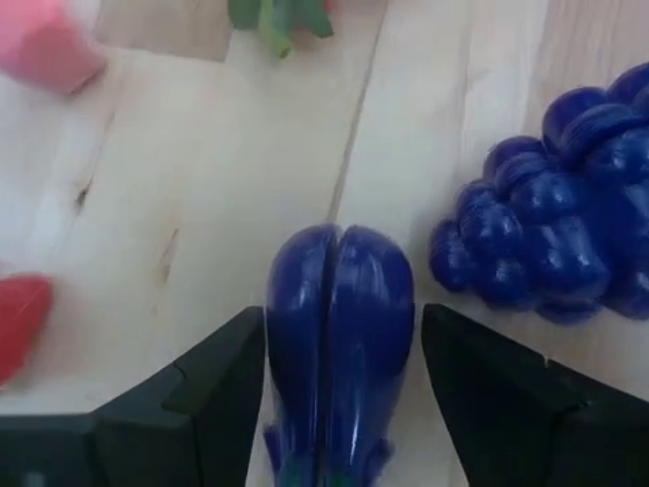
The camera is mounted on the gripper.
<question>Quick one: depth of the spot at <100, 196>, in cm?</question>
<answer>13.0 centimeters</answer>
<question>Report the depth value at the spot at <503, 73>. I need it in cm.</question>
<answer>12.4 centimeters</answer>
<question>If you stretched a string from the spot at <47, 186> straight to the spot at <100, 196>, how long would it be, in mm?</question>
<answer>18 millimeters</answer>
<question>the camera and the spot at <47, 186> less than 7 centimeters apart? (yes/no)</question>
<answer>no</answer>
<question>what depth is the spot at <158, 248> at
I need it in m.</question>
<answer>0.127 meters</answer>
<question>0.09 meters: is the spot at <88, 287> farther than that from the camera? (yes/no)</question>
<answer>yes</answer>
